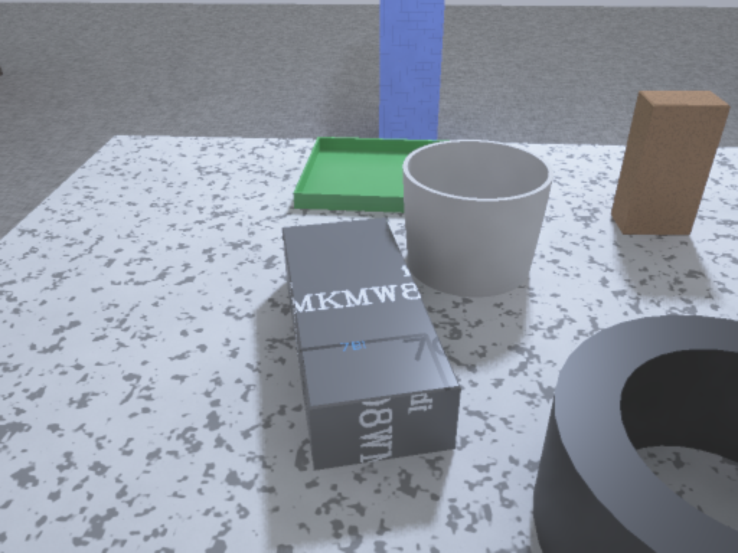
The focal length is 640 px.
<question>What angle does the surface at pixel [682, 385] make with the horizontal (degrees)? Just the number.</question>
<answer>90</answer>
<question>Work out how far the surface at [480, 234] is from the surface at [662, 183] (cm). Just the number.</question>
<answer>12.9</answer>
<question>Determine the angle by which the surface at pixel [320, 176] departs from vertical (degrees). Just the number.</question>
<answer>90</answer>
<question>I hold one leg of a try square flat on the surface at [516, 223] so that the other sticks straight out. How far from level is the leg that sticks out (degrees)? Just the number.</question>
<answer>3</answer>
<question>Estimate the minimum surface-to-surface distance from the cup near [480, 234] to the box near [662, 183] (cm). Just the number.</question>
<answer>6.2</answer>
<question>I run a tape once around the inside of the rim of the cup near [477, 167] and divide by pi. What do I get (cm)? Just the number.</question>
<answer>7.0</answer>
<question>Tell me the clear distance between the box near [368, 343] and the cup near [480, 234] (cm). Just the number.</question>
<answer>1.0</answer>
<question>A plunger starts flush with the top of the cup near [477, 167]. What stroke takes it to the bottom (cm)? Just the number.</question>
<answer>5.2</answer>
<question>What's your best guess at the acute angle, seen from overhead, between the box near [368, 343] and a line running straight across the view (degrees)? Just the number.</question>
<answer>79</answer>
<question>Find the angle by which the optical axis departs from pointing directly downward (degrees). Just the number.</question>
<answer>56</answer>
